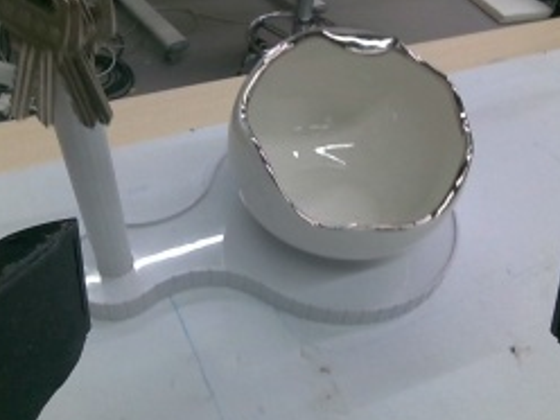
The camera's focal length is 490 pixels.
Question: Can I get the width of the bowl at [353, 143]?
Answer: about 5.1 in

